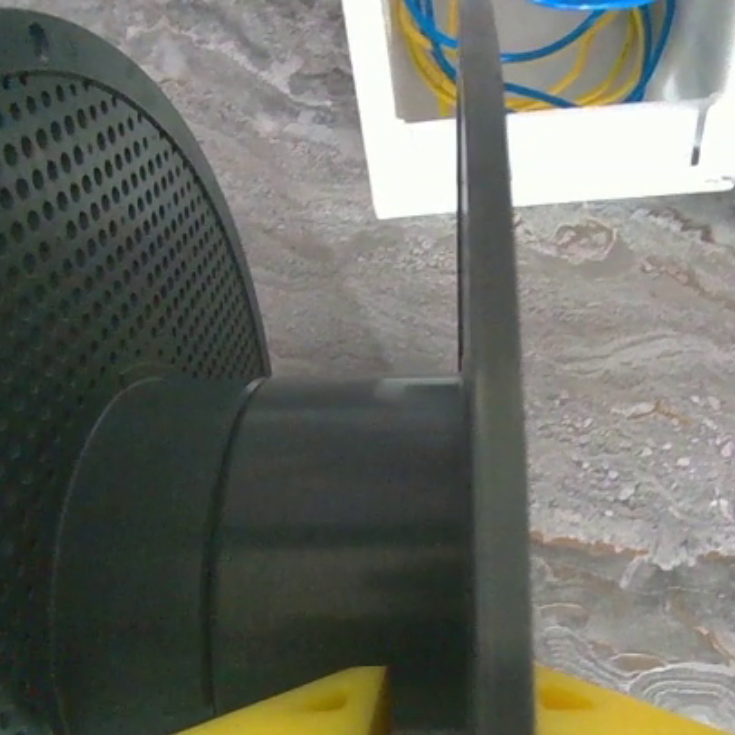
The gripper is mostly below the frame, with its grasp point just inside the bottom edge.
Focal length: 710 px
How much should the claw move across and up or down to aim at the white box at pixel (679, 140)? Aiming the tool tip at the white box without moving forward requires 0.076 meters to the right and 0.060 meters up.
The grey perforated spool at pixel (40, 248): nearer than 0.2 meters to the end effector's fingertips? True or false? True.
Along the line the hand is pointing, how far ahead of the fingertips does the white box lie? Along the tool axis, the white box sits beyond the tool tip by 0.175 meters.
